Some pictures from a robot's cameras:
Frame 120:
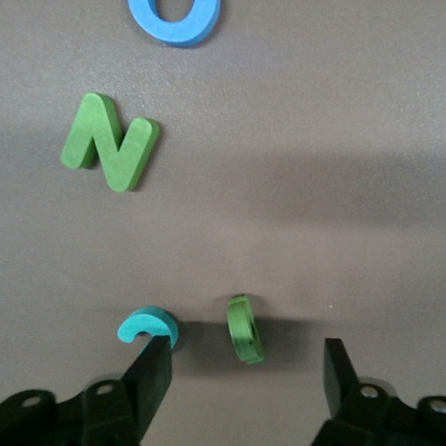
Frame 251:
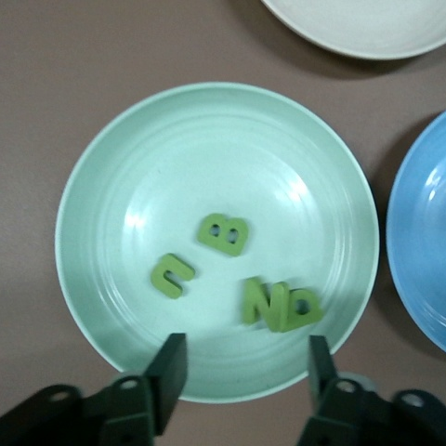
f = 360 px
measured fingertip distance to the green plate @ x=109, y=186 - 141 millimeters
